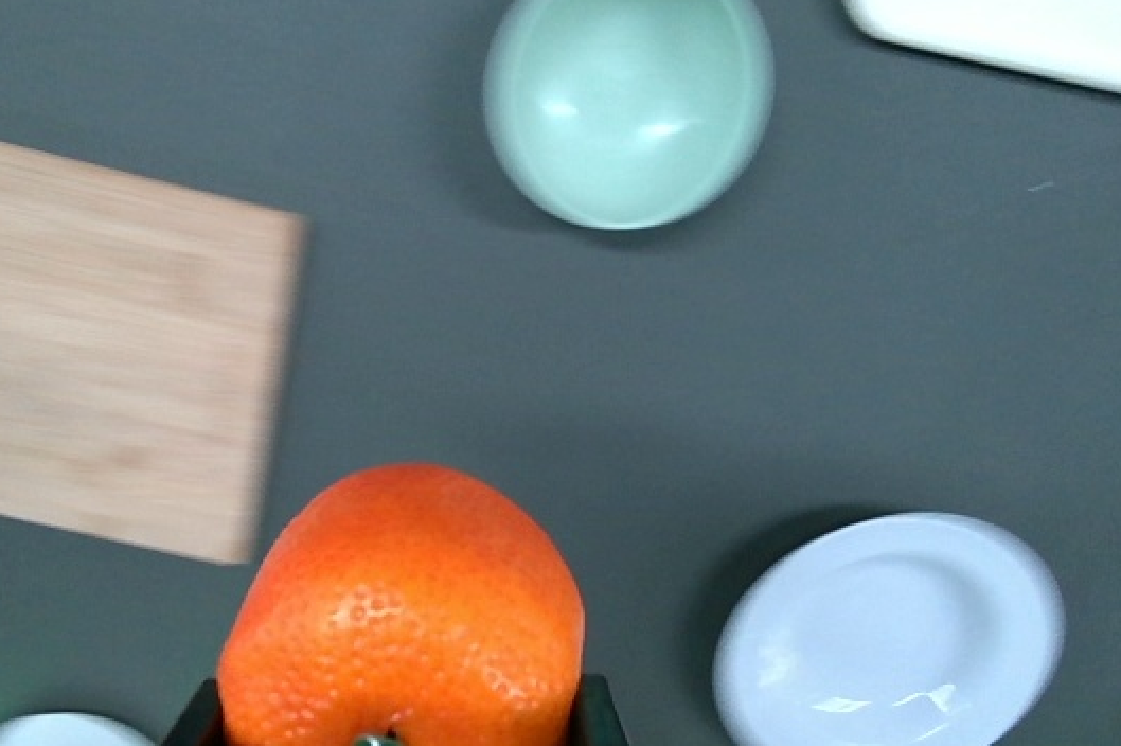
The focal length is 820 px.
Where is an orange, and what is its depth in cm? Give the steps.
Pixel: (401, 658)
Opposite edges: (229, 634), (572, 698)
Span in the image = √((572 - 229)² + (698 - 634)²) = 349 px
Actual span ≈ 6.0 cm
Depth = focal length × actual span / span in the image = 820 × 6.0 / 349 = 14.1 cm
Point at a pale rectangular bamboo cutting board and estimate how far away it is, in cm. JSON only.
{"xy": [20, 333], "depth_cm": 50.7}
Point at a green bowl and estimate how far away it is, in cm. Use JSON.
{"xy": [628, 75], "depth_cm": 45.5}
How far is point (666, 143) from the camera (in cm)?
45.7
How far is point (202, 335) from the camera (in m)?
0.506
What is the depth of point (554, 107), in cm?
45.3
